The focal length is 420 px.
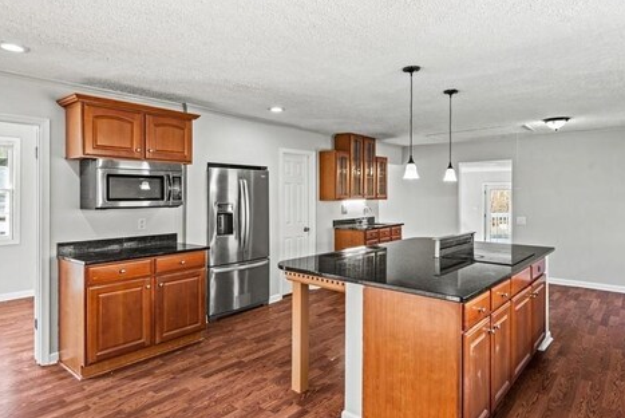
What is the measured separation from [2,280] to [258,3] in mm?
5598

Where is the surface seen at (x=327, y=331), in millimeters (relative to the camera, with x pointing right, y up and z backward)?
(159, -1251, -4348)

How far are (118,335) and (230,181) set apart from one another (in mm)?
2037

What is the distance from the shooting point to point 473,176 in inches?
321

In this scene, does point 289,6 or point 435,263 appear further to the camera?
point 435,263

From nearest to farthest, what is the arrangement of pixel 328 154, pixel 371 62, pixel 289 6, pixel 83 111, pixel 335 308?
1. pixel 289 6
2. pixel 371 62
3. pixel 83 111
4. pixel 335 308
5. pixel 328 154

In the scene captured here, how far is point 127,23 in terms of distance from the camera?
7.67 feet

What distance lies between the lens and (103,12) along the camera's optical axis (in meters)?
2.20

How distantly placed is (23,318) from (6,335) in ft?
2.14

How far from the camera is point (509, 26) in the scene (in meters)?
2.26

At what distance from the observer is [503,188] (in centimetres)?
801

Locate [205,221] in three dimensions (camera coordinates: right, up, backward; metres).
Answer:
(-1.18, -0.14, -4.71)

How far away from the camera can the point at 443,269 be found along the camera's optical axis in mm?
2745

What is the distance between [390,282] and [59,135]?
307 centimetres

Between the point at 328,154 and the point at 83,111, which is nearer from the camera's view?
the point at 83,111

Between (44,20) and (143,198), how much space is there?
1.87 meters

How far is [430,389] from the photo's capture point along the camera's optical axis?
2258 mm

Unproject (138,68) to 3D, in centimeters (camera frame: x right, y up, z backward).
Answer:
(-132, 107, -320)

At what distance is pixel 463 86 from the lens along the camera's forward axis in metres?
3.54

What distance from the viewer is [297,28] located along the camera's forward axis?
2.37m

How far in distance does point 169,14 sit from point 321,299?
4260 mm

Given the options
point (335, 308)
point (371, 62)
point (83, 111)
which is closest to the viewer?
point (371, 62)

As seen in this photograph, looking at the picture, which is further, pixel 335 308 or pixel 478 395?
pixel 335 308
